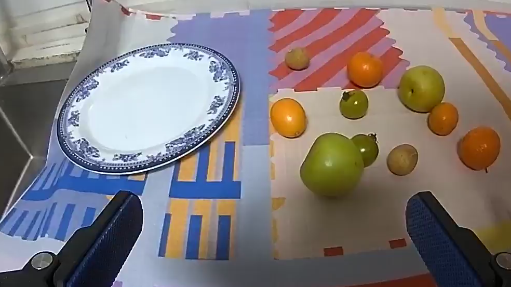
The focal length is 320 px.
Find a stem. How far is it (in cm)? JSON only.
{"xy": [485, 170], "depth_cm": 25.7}
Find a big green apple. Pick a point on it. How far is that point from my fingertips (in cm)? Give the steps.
Where the fingertips would meet: pixel (273, 186), depth ~ 13.1 cm
Big green apple: pixel (331, 164), depth ~ 22.9 cm
Forward = object depth - fingertip depth = 22.9 - 13.1 = 9.8 cm
Right of the fingertips ~ 4.2 cm
Down from the fingertips ~ 1.0 cm
Total distance = sqrt(forward**2 + right**2 + down**2) = sqrt(9.8**2 + 4.2**2 + 1.0**2) = 10.7 cm
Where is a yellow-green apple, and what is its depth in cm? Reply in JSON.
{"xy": [421, 88], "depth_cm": 29.8}
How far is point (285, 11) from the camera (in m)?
0.49
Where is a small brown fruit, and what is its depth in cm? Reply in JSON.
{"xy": [401, 159], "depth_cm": 25.2}
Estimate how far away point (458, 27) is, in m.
0.47
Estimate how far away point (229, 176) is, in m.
0.27
